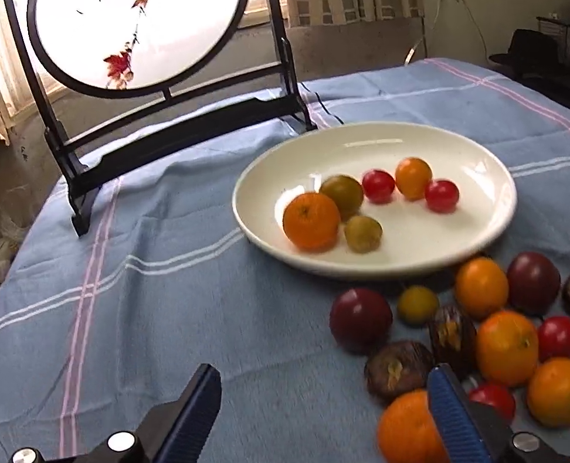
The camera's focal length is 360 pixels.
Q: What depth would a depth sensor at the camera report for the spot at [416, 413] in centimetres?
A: 14.2
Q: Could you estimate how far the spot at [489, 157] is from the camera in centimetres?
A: 31.1
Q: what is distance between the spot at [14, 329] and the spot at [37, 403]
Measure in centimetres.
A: 12.0
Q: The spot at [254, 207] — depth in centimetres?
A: 33.1
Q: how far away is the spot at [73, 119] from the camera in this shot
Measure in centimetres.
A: 103.6
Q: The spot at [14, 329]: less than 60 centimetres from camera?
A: yep
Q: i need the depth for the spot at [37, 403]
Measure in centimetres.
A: 22.0
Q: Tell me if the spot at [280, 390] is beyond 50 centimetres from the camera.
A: nope
